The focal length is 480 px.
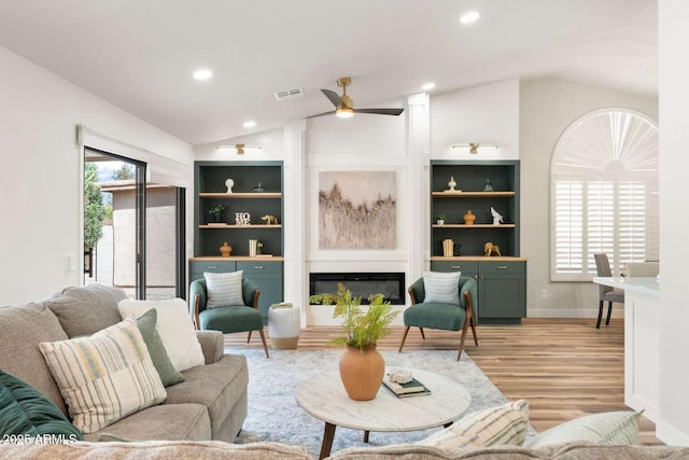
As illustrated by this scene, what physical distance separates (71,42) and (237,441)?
8.41 ft

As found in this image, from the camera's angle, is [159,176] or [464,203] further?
[464,203]

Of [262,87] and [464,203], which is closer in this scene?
[262,87]

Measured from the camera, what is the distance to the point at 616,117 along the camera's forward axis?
6879mm

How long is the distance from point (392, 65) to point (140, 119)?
102 inches

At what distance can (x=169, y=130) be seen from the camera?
18.1 feet

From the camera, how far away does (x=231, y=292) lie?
4.92 m

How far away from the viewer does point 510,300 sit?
248 inches

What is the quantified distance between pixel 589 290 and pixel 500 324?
156 cm

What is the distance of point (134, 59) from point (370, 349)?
2532mm

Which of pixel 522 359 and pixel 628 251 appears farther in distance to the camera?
pixel 628 251

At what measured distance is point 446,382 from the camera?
266cm

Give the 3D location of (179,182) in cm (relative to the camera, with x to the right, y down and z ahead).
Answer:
(-207, -59, 600)

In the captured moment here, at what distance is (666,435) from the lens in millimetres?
2797

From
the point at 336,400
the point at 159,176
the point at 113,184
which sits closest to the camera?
the point at 336,400

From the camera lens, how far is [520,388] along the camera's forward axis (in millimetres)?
3859

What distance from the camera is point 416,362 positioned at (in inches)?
182

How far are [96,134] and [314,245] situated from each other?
10.6 feet

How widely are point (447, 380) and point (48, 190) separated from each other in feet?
9.53

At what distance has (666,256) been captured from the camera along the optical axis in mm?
2826

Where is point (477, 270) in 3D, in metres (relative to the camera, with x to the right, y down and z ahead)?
(1.76, 0.54, 6.34)

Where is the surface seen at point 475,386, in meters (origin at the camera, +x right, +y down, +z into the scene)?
(1.07, 1.27, 3.89)

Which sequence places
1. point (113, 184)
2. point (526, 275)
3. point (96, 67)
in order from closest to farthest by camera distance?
1. point (96, 67)
2. point (113, 184)
3. point (526, 275)
